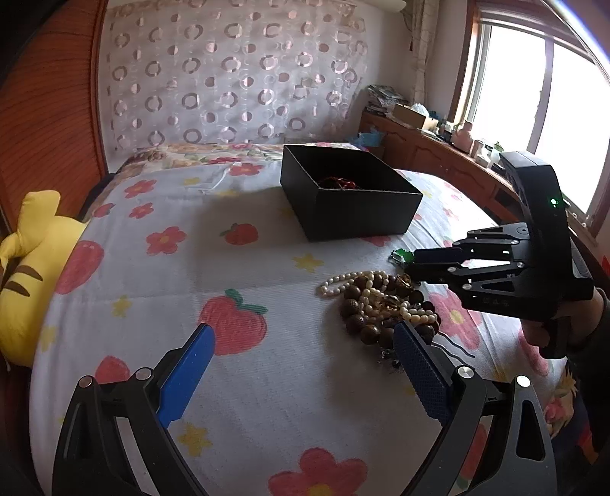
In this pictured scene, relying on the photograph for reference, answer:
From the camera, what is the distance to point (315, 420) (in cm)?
11.2

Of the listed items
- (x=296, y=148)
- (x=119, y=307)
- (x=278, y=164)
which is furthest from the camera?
(x=278, y=164)

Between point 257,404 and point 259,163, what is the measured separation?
1.139 feet

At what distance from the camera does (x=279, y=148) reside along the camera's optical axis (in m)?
1.238

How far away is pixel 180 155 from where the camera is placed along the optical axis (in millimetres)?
1003

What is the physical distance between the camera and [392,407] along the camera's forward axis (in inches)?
4.74

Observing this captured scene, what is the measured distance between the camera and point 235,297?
0.556 ft

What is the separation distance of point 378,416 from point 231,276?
0.149m

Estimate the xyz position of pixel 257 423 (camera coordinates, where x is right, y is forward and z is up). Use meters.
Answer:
(-0.027, 0.107, -0.092)

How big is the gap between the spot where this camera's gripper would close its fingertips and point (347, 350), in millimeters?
44

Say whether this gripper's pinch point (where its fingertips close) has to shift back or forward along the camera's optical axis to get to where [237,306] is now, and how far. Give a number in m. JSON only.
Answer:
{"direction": "forward", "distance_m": 0.033}

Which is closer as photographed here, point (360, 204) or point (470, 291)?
point (470, 291)

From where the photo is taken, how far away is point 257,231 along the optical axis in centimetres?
22.9

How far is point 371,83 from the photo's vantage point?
1.732 m

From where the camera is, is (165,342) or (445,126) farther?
(445,126)

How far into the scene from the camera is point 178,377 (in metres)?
0.069

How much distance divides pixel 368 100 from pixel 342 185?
2243 mm

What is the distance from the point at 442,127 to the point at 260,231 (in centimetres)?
200.1

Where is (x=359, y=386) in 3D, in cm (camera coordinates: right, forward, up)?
(3.5, 13.1, -8.0)

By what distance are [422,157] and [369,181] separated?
59.49 inches

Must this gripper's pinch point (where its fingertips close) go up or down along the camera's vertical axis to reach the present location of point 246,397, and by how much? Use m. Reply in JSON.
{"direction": "down", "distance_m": 0.046}

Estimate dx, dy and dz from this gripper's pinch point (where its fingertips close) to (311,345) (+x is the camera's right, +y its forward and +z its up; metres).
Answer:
(0.005, 0.019, -0.022)

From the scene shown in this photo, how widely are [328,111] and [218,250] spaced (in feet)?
7.011

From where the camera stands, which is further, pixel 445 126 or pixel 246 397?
pixel 445 126

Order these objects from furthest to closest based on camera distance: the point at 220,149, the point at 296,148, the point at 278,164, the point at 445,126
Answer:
the point at 445,126
the point at 220,149
the point at 278,164
the point at 296,148

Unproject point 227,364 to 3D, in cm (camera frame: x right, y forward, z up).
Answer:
(-4.8, 13.0, -6.6)

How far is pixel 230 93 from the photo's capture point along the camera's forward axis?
149.7cm
